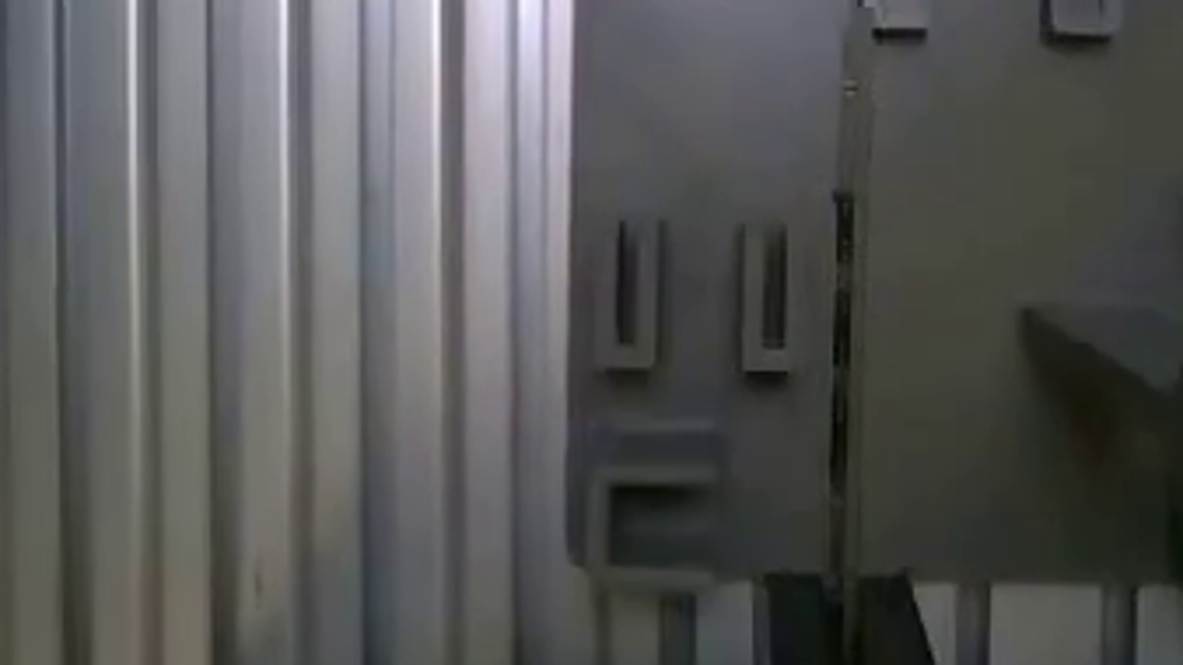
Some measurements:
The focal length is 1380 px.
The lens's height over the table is 36.2 cm.
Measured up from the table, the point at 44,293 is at 0.0 cm.
